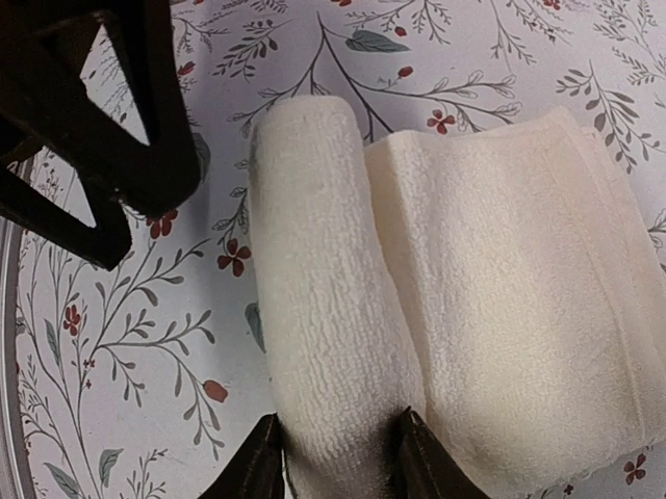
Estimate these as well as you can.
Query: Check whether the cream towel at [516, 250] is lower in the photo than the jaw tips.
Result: no
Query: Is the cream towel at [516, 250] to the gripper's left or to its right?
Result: right
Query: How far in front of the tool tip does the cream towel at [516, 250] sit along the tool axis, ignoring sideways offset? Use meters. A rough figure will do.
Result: 0.04 m
